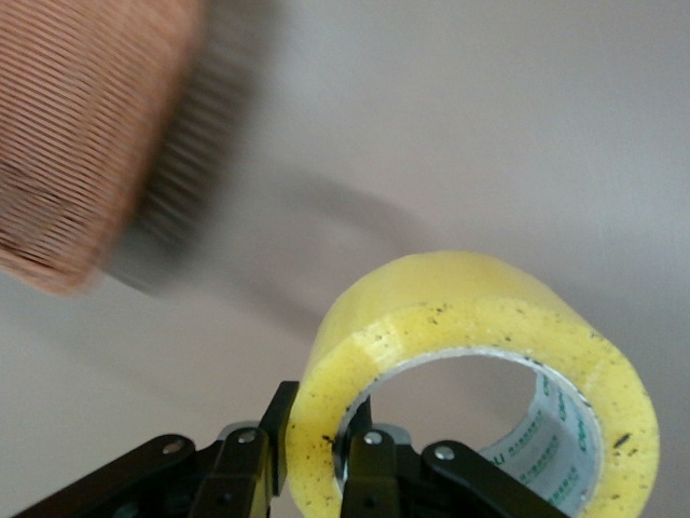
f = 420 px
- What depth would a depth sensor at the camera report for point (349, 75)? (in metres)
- The distance between the lens and point (349, 75) is 0.265 m.
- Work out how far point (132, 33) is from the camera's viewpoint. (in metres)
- The camera's distance to point (132, 33) comes out to 0.274 m.
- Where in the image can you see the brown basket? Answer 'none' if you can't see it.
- (77, 140)
